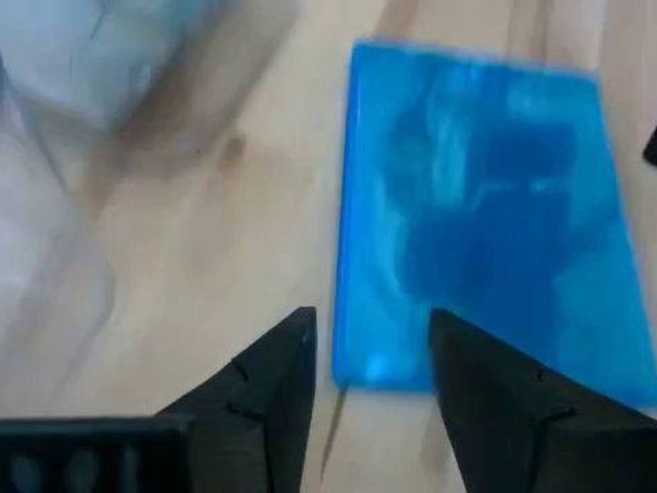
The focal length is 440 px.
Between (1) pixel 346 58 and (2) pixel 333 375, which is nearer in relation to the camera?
(2) pixel 333 375

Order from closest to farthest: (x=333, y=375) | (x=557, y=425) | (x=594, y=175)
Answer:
(x=557, y=425) < (x=333, y=375) < (x=594, y=175)

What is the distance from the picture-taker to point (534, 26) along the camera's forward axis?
27.6 centimetres

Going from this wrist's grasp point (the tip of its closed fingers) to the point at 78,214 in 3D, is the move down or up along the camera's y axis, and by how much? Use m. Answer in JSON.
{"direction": "up", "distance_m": 0.034}

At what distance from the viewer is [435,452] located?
0.17 meters

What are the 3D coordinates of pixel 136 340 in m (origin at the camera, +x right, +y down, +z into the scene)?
(-0.076, 0.037, 0.176)

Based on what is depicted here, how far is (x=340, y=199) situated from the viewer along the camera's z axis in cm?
21.2

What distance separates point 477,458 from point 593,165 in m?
0.22

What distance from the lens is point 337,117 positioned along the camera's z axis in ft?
0.76

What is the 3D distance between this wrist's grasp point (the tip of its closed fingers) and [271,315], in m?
0.08

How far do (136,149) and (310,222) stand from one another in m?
0.09

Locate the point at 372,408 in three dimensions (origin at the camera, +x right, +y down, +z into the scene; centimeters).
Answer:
(1.8, 6.4, 17.3)

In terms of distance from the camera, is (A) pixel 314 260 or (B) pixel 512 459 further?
(A) pixel 314 260

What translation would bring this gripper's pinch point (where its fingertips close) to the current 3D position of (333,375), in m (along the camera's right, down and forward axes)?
(-0.010, 0.031, 0.066)

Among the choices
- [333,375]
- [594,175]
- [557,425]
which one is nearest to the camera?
[557,425]

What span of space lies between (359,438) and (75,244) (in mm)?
144

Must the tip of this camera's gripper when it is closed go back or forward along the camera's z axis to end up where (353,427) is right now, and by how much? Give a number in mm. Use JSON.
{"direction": "forward", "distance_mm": 60}

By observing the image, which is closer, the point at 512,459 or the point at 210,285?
the point at 512,459

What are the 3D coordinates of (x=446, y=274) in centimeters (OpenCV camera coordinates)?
(5.9, 1.4, 22.1)

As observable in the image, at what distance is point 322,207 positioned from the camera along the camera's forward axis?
20.8 centimetres

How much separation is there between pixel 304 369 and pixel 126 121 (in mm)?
188

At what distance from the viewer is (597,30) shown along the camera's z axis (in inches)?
11.04

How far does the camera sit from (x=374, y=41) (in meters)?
0.25

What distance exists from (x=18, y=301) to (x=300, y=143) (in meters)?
0.14

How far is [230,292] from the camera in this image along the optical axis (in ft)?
0.61

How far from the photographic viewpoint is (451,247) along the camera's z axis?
22.8 cm

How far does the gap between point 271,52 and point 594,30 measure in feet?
0.68
